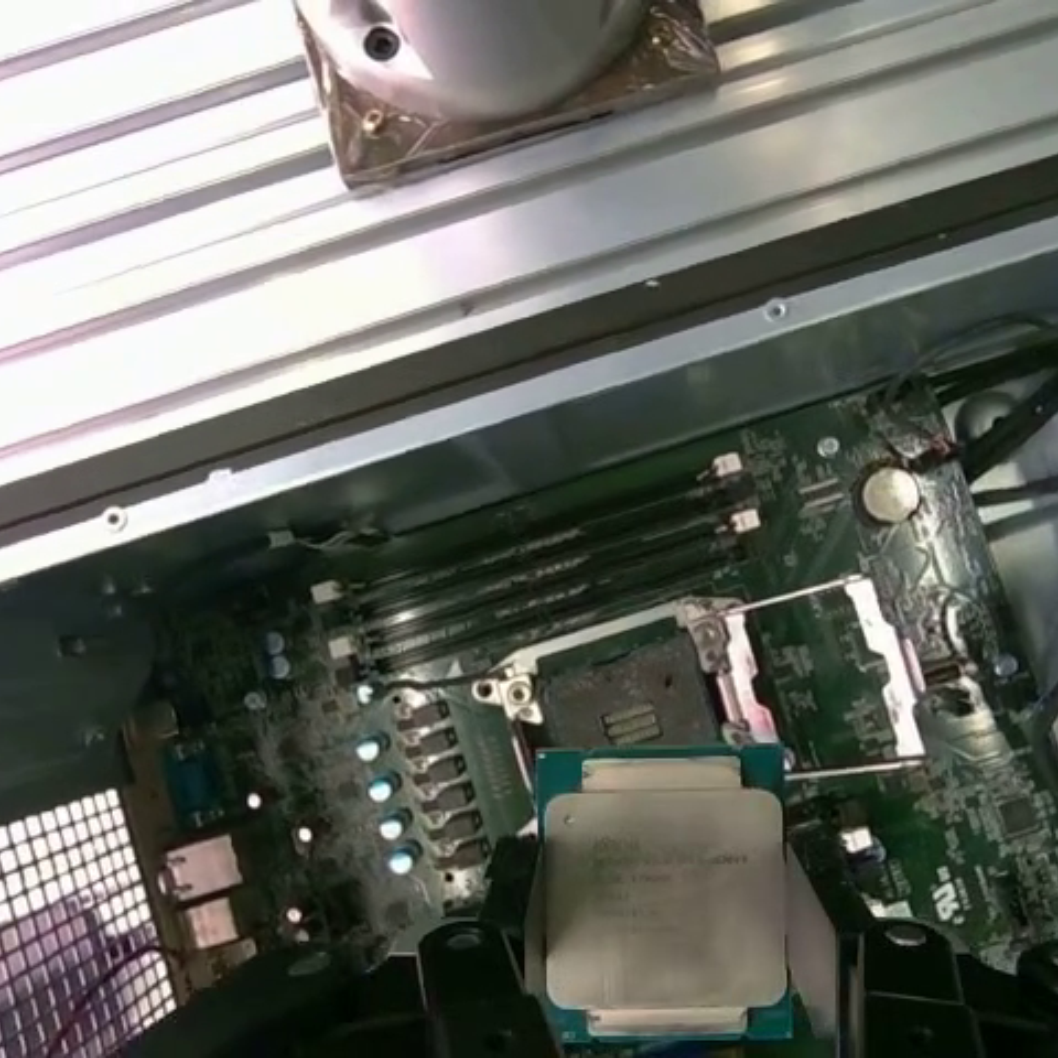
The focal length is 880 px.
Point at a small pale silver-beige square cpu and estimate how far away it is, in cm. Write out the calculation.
Pixel: (664, 880)
Opposite edges: (661, 791), (666, 1007)
Size in pixels = √((666 - 661)² + (1007 - 791)²) = 216 px
Actual size ≈ 3.8 cm
Depth = focal length · actual size / size in pixels = 880 · 3.8 / 216 = 15.5 cm
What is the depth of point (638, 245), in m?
0.348
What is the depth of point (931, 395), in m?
0.322
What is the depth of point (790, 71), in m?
0.355
